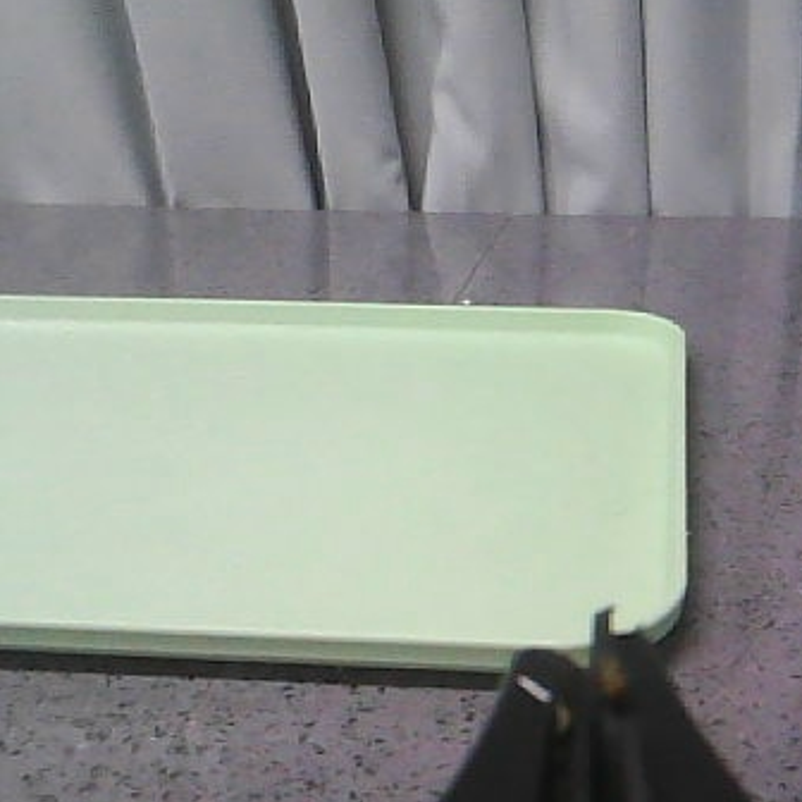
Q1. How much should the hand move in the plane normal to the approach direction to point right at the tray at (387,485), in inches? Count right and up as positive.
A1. [-2.5, -3.4]

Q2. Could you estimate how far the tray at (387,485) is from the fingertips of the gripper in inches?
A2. 10.8

